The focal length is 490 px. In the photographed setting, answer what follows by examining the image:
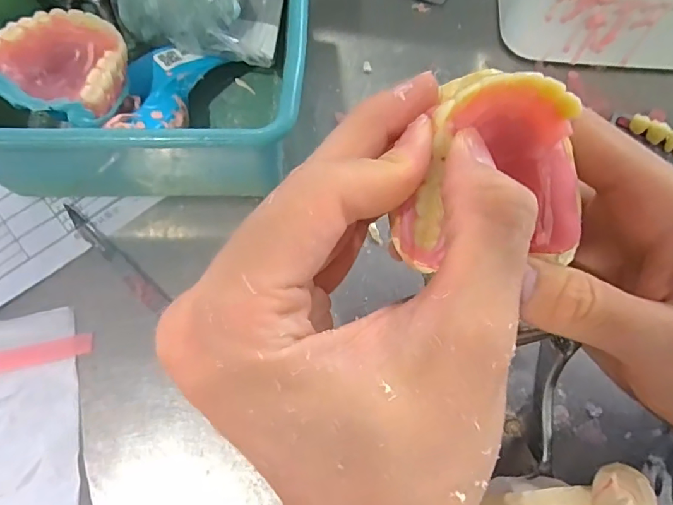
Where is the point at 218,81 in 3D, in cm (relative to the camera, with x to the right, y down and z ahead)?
(-6.4, -9.3, 27.3)

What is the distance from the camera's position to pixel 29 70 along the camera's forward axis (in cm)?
22.5

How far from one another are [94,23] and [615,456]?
0.309 metres

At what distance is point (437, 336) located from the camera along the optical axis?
106mm

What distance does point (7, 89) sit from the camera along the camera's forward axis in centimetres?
21.3

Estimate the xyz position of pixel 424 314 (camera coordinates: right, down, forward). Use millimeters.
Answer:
(20, 14, 108)

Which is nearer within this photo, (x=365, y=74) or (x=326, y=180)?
(x=326, y=180)

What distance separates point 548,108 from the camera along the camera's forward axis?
130 millimetres

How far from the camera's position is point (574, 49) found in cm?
27.4

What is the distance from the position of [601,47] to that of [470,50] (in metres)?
0.071

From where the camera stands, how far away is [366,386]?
102 millimetres

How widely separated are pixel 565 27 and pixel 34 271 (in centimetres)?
29.9

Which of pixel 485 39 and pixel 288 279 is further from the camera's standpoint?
pixel 485 39

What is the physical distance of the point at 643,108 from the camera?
10.67 inches

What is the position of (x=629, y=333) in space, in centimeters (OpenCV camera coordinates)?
(8.2, 2.3, 13.3)

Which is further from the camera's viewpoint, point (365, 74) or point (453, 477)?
point (365, 74)

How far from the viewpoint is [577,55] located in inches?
10.95

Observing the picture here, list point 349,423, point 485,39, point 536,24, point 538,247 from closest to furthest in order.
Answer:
1. point 349,423
2. point 538,247
3. point 536,24
4. point 485,39

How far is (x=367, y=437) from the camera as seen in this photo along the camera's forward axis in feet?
0.329

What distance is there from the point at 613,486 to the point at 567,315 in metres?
0.061

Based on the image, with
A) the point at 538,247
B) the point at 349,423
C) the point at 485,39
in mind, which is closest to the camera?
the point at 349,423

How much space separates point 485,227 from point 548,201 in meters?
0.051

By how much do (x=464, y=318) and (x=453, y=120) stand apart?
0.176 feet
